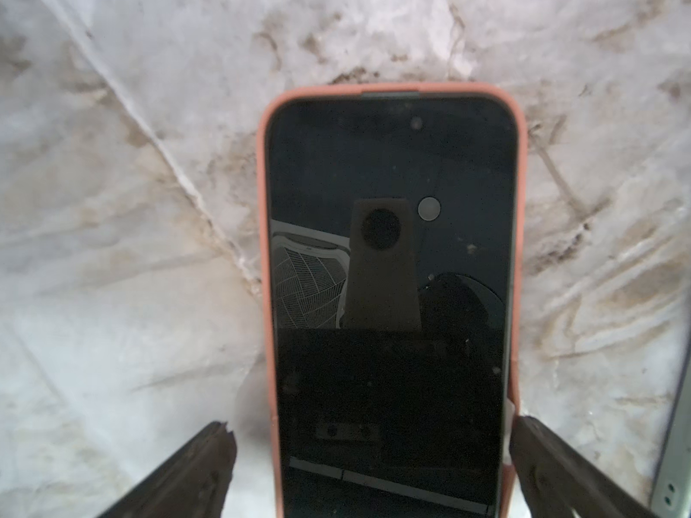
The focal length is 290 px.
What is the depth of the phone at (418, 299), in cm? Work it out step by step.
Real size ≈ 7.7 cm
Edge pixels: (264, 301), (518, 299)
Apparent size = √((518 - 264)² + (301 - 299)²) = 254 px
Depth = focal length · real size / apparent size = 290 · 7.7 / 254 = 8.8 cm
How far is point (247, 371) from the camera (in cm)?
9.7
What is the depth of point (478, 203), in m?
0.083
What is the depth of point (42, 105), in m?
0.088
